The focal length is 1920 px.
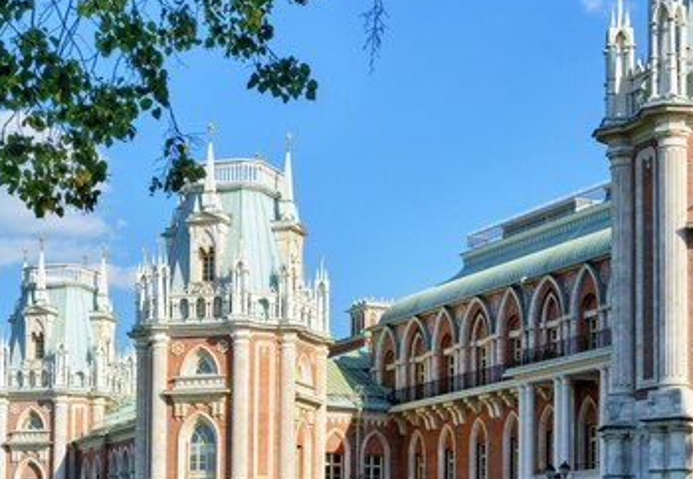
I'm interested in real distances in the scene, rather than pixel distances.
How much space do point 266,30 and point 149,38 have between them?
3.61 feet

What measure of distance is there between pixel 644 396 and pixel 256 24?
34.6 metres

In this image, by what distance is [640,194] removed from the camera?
170 ft

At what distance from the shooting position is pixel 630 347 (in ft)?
171

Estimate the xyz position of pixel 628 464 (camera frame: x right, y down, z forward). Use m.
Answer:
(7.63, 6.09, 51.67)

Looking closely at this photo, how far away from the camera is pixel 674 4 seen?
5100cm

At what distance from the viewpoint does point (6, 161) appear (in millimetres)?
18589

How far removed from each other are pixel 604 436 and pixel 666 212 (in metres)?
6.49

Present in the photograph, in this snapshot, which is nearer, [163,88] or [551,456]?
[163,88]

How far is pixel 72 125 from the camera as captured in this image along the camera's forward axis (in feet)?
59.8

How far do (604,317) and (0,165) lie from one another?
62.0 metres

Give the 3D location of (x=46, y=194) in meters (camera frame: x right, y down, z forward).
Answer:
(-2.90, -0.43, 18.69)

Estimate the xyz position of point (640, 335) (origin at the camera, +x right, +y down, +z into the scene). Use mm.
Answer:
(7917, 2589, 51364)

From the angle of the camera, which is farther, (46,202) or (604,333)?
(604,333)

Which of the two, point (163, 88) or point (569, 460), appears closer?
point (163, 88)

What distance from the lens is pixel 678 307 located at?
49883 mm

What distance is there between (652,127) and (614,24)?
4.39 metres

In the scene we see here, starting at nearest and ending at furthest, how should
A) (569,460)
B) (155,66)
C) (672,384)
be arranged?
1. (155,66)
2. (672,384)
3. (569,460)

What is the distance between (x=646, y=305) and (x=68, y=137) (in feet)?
113

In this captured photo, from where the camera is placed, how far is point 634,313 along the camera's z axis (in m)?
51.8

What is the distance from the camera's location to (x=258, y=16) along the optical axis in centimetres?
1792

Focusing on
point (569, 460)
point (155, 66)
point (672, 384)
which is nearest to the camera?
point (155, 66)

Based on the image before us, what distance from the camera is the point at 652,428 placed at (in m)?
49.6
